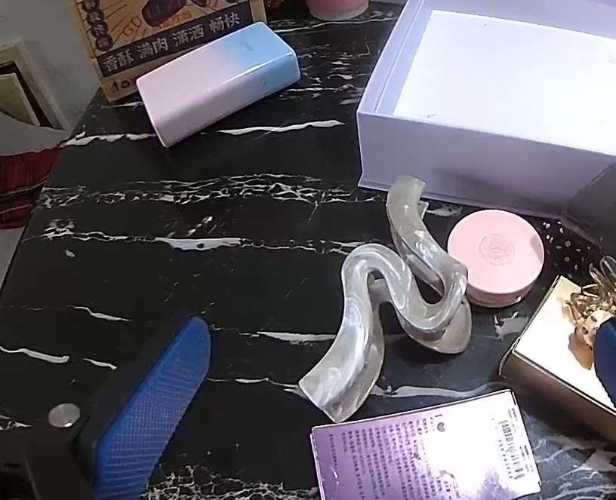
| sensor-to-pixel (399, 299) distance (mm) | 200 |
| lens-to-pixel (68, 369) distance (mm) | 248 |
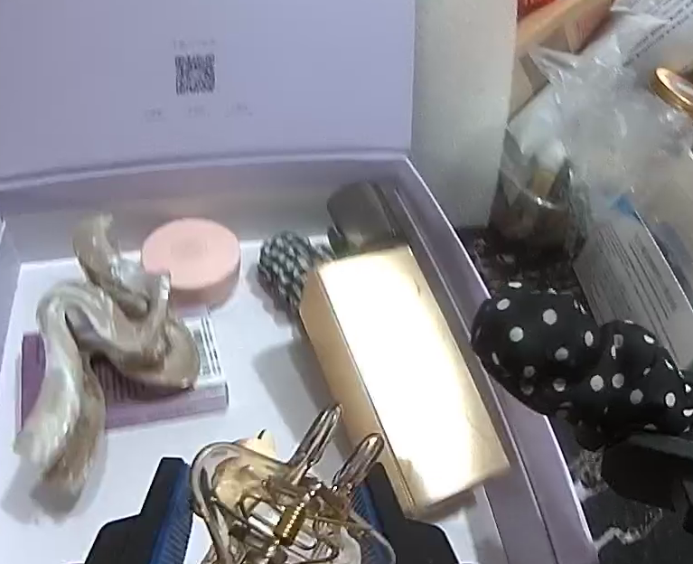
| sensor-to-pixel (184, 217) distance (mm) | 285 |
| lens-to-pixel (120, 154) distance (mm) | 252 |
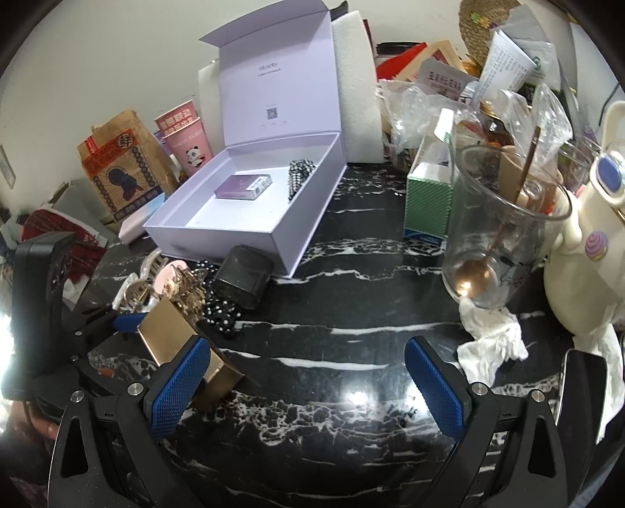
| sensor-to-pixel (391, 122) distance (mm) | 240 |
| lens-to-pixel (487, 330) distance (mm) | 138 |
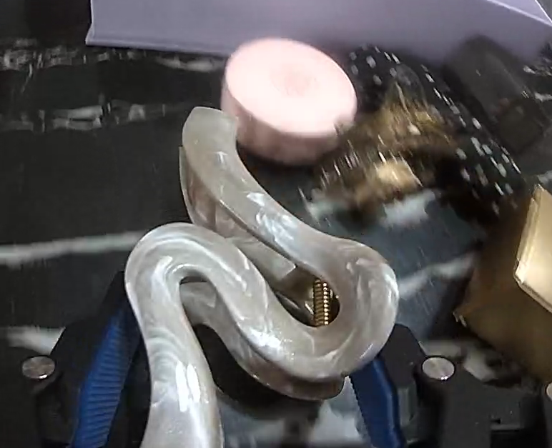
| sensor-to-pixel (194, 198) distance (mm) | 120 |
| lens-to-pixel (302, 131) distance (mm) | 147 |
